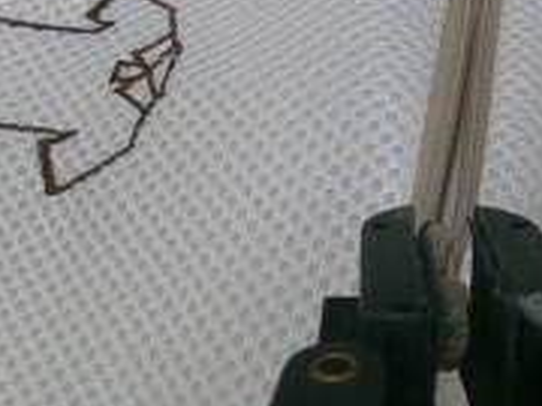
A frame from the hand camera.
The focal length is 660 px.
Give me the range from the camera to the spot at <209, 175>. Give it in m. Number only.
0.173
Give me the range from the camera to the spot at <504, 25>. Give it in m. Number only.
0.180
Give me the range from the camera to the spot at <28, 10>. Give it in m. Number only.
0.199
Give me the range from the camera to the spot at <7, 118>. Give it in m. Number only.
0.186
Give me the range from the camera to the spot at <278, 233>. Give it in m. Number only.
0.165
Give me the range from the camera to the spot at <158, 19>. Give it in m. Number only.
0.194
